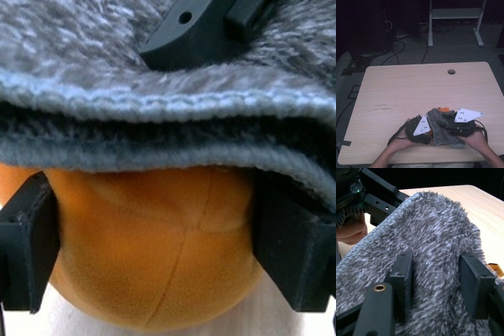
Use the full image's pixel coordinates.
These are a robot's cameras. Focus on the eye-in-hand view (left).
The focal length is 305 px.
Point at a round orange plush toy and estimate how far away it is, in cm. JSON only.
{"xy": [154, 245], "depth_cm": 8.0}
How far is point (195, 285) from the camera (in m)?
0.085
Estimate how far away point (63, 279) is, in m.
0.094
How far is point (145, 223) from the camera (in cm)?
7.8
